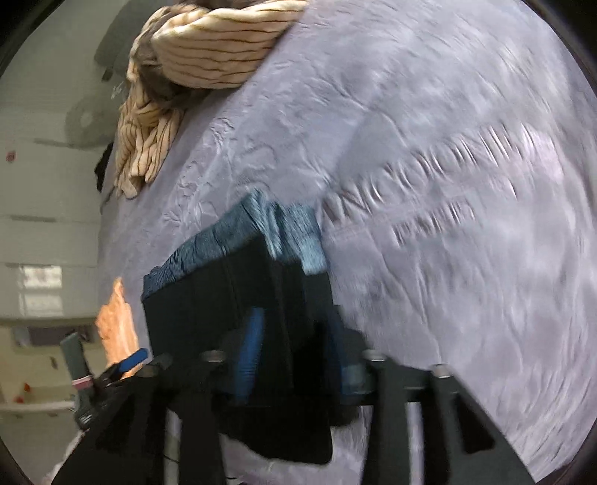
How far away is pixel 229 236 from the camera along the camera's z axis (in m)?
0.16

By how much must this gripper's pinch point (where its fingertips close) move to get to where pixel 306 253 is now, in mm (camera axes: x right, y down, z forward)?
(8, -37, 30)

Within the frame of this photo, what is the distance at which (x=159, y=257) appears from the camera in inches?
13.84

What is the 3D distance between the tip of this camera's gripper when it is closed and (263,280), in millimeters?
32

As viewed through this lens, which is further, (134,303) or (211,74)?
(134,303)

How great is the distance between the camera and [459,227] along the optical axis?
117mm

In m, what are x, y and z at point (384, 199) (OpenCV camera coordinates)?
(0.064, -0.039, 0.149)

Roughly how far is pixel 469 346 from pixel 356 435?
0.331ft

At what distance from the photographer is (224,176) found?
22.8 centimetres

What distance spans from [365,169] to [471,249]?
9.4cm

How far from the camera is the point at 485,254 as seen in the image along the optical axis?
10.4 cm

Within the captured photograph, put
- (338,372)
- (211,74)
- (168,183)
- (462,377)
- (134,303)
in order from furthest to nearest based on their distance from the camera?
1. (134,303)
2. (168,183)
3. (211,74)
4. (462,377)
5. (338,372)

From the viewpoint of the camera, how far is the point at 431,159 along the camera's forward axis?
0.13 meters

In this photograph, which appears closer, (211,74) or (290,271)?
(290,271)

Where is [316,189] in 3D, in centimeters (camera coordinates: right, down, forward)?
(1.9, -5.4, 18.2)

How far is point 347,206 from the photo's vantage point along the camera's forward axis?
0.545 feet

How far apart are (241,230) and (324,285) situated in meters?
0.07

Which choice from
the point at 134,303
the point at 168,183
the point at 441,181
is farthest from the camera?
the point at 134,303

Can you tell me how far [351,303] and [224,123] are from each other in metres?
0.26

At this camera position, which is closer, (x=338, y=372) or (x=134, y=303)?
(x=338, y=372)

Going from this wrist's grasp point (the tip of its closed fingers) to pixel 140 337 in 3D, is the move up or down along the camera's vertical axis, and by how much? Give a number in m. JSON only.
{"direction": "down", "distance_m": 0.155}

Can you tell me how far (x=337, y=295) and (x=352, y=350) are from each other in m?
0.09

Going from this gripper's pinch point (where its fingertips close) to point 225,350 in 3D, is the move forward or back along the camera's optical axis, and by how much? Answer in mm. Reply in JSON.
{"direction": "back", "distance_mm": 46}

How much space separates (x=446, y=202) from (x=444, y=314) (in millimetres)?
71

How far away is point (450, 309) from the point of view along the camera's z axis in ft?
0.36

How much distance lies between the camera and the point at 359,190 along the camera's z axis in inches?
6.27

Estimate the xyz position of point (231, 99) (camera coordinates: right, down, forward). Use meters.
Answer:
(-0.086, -0.215, 0.257)
